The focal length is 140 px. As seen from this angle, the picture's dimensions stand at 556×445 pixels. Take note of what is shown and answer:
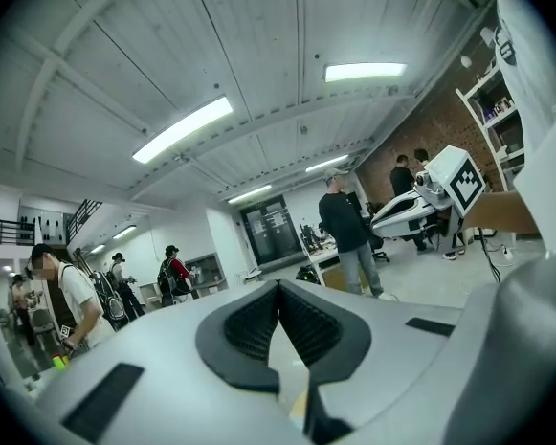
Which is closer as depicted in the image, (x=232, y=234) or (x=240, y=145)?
(x=240, y=145)

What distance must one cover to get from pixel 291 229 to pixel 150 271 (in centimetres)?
455.5

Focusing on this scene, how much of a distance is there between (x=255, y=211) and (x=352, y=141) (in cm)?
398.6

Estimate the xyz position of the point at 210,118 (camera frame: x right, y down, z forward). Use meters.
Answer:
(-0.637, -0.972, 1.077)

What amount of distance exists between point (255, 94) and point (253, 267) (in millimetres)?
4959

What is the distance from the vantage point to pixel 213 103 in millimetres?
947

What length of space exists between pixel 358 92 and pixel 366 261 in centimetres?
259.1

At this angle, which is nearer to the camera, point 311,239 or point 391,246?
point 311,239

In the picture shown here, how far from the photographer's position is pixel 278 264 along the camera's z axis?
5169 millimetres

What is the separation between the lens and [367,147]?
12.551ft

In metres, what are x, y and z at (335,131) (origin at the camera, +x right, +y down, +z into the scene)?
(1.325, -2.052, 2.806)

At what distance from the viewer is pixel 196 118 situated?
1.011 meters

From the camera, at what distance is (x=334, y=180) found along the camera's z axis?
1.449 metres

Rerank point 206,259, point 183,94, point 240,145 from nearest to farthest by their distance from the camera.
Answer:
point 183,94 < point 240,145 < point 206,259

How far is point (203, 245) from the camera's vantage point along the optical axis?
3044mm

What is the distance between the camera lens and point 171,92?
2.932 ft

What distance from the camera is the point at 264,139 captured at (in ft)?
7.717

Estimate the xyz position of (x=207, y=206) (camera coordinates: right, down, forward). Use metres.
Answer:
(-1.720, -0.382, 3.271)

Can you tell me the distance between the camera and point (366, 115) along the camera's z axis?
239.1 centimetres

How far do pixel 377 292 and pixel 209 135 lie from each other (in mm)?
3071

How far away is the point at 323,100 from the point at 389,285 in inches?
114.28

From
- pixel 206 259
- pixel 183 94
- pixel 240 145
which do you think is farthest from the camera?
pixel 206 259

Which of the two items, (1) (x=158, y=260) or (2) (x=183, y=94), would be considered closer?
(2) (x=183, y=94)
